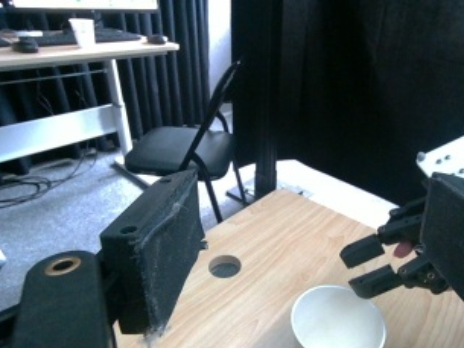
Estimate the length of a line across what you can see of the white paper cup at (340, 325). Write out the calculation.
Actual size ≈ 8.8 cm
Edges: (292, 325), (384, 325)
Apparent size = 384 − 292 = 92 px
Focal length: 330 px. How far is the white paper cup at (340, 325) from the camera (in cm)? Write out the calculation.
Distance = focal length × actual size ÷ apparent size = 330 × 8.8 ÷ 92 = 31.6 cm
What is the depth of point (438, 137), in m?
1.22
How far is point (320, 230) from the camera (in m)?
0.60
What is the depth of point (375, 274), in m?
0.28
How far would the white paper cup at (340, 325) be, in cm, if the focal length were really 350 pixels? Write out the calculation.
Distance = focal length × actual size ÷ apparent size = 350 × 8.8 ÷ 92 = 33.5 cm
